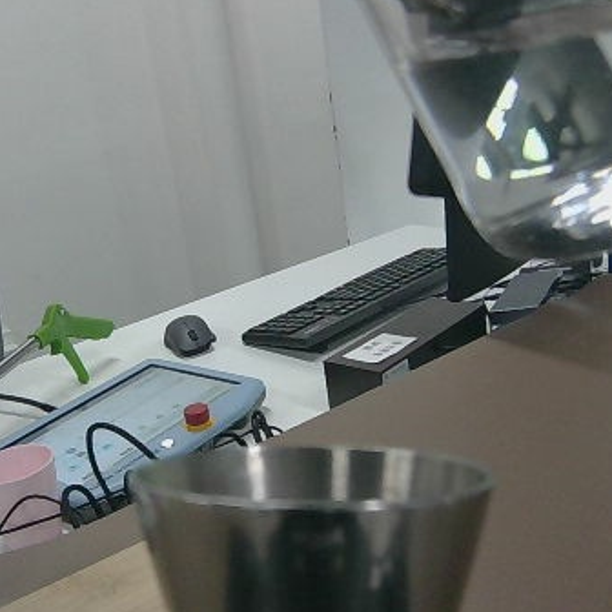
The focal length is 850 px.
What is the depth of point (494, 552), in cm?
53.8
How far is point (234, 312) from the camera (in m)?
1.391
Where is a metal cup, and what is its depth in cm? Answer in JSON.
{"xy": [312, 565], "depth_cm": 15.9}
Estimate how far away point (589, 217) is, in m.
0.162
